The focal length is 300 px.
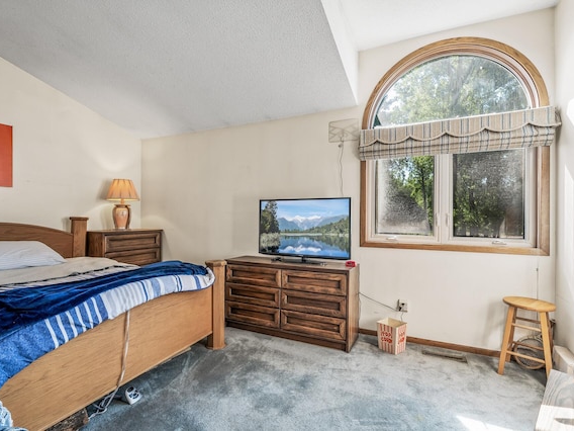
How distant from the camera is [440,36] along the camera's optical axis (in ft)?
9.00

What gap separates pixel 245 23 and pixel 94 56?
4.98ft

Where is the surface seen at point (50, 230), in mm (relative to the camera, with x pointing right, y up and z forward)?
(-2510, -155, 3123)

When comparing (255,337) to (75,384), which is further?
(255,337)

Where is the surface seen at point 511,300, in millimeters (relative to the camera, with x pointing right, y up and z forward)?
(1662, -633, 2282)

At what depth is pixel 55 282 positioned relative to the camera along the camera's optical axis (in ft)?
6.44

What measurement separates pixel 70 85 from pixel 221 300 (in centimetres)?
286

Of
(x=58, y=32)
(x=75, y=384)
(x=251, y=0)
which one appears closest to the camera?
(x=75, y=384)

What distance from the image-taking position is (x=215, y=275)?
8.28 feet

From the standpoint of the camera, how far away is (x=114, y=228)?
3.84 m

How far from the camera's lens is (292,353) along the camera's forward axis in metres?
2.51

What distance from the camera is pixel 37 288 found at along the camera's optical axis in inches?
66.1

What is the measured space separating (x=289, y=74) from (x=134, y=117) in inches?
85.4

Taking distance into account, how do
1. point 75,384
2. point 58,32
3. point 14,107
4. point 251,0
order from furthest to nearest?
point 14,107 > point 58,32 > point 251,0 > point 75,384

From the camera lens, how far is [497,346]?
99.1 inches

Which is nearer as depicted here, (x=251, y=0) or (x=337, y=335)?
(x=251, y=0)

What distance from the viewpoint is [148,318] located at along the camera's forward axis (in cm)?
193

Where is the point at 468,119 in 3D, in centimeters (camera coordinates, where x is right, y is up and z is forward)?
(148, 78, 251)

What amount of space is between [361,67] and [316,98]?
0.56 metres

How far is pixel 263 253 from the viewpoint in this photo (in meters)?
3.14

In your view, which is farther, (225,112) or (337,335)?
(225,112)

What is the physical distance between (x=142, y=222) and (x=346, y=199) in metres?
3.01

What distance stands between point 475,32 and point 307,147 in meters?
1.73
